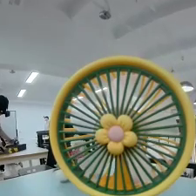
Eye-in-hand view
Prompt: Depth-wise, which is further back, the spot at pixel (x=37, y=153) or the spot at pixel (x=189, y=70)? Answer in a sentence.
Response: Out of the spot at pixel (x=37, y=153) and the spot at pixel (x=189, y=70), the one further from the camera is the spot at pixel (x=189, y=70).

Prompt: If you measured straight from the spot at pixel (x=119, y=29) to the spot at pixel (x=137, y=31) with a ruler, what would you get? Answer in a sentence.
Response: The direct distance between the spot at pixel (x=119, y=29) and the spot at pixel (x=137, y=31) works out to 1.5 feet.

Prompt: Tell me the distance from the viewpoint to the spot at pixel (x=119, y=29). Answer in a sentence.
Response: The estimated depth of the spot at pixel (x=119, y=29) from the camera is 11.4 feet.

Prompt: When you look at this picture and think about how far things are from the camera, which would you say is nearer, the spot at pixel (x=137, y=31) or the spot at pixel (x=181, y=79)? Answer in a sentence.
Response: Of the spot at pixel (x=137, y=31) and the spot at pixel (x=181, y=79), the lower depth value goes to the spot at pixel (x=137, y=31).

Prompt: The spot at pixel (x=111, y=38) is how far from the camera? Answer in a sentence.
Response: From the viewpoint of this photo, the spot at pixel (x=111, y=38) is 12.2 feet away.

